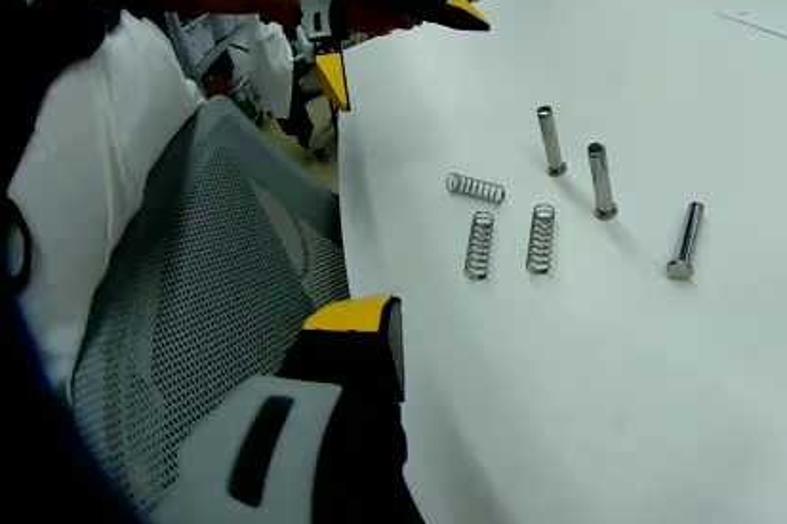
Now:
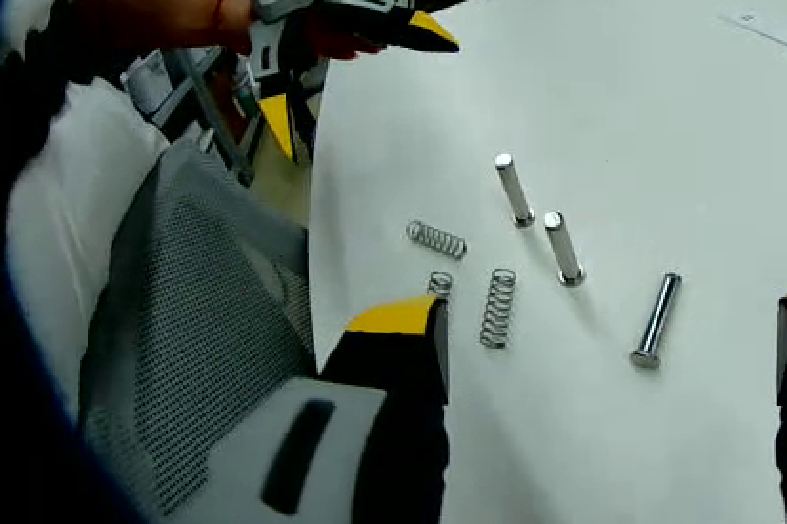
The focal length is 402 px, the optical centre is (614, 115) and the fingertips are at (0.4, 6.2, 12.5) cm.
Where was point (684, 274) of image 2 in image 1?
[705, 201]
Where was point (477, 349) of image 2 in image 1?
[524, 274]
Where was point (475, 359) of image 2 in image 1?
[520, 284]
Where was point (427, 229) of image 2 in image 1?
[466, 180]
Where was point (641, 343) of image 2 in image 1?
[675, 256]
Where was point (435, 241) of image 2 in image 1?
[474, 189]
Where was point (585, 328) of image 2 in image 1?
[622, 252]
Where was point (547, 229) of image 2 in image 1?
[592, 156]
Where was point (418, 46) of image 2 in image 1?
[452, 24]
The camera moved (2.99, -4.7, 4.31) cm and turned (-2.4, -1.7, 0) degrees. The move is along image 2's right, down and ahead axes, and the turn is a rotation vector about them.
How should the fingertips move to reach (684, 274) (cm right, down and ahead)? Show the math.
Same point in image 1: (705, 201)
Lens distortion: too large to triangulate
Depth by eye ≈ 23.7 cm
Right of the camera ≈ 4.5 cm
Down from the camera ≈ 10.0 cm
Offset = (right, down, depth) - fingertips = (4.5, 10.0, 23.7) - (0.4, 6.2, 12.5) = (4.1, 3.8, 11.2) cm
Between the fingers? no
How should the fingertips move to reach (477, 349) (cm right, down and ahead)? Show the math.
Same point in image 1: (524, 274)
Lens distortion: too large to triangulate
Depth by eye ≈ 20.2 cm
Right of the camera ≈ -8.2 cm
Down from the camera ≈ 14.1 cm
Offset = (right, down, depth) - fingertips = (-8.2, 14.1, 20.2) - (0.4, 6.2, 12.5) = (-8.6, 7.9, 7.7) cm
Between the fingers? no
